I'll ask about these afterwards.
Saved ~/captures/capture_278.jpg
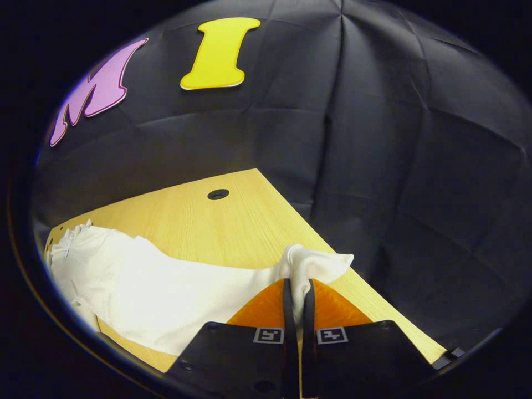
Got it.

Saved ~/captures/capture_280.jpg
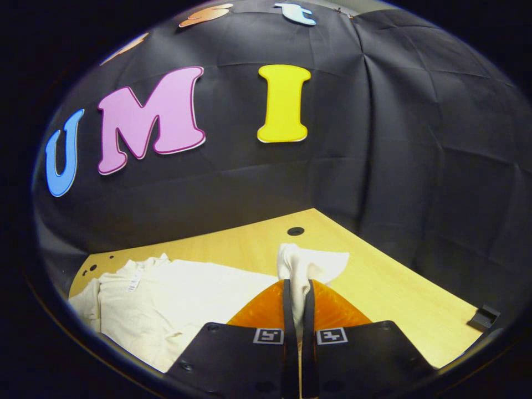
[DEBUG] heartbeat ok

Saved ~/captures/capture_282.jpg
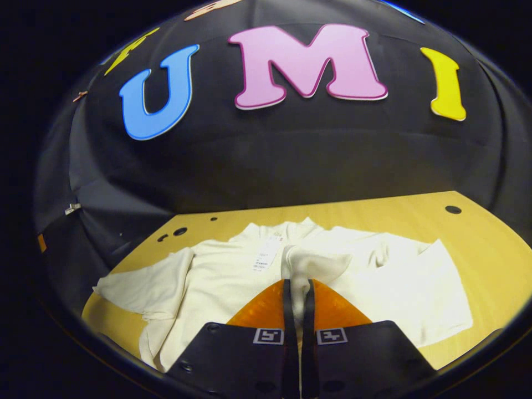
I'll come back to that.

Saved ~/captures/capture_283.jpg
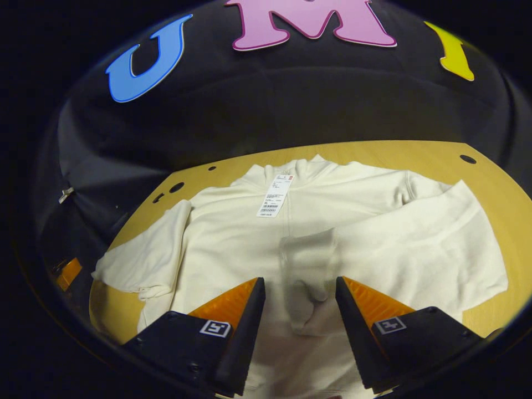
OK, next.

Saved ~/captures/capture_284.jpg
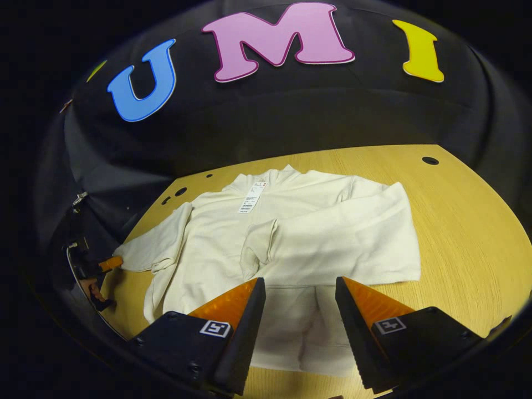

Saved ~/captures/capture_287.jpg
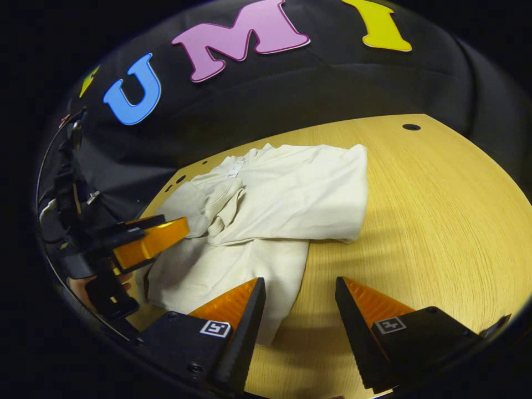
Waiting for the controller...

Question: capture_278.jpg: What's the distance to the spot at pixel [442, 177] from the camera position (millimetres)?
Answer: Estimated at 252 mm.

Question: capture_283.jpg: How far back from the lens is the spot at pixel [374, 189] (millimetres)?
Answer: Its depth is about 244 mm.

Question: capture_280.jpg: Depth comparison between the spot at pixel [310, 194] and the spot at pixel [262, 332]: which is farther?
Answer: I think the spot at pixel [310, 194].

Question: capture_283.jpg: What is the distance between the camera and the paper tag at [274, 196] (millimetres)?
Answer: That's 303 mm.

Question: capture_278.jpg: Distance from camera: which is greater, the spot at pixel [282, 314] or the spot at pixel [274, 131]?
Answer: The spot at pixel [274, 131], it's more distant.

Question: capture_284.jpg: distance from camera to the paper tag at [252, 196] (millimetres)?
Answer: Somewhere near 427 mm.

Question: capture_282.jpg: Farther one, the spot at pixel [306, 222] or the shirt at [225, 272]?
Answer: The spot at pixel [306, 222] is further away.

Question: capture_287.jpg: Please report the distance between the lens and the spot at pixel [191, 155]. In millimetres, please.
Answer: Depth: 707 mm.

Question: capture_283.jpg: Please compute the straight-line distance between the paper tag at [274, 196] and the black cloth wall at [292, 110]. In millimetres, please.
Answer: Somewhere around 250 mm.

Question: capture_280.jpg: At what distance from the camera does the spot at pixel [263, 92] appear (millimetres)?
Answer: Maybe 451 mm.

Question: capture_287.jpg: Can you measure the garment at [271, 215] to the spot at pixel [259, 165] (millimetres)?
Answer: Roughly 230 mm.

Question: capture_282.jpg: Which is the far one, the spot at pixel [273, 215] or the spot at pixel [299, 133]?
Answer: The spot at pixel [273, 215] sits farther back.

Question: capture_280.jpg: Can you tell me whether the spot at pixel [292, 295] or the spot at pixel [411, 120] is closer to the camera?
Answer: Going with the spot at pixel [292, 295].

